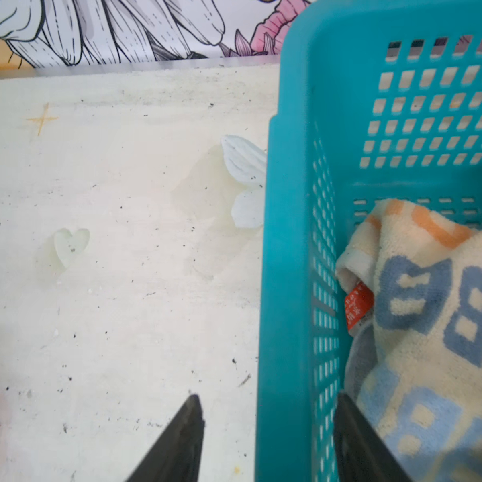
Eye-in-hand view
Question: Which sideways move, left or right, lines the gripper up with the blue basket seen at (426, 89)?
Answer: Right

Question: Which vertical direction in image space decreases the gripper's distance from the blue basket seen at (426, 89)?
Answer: Up

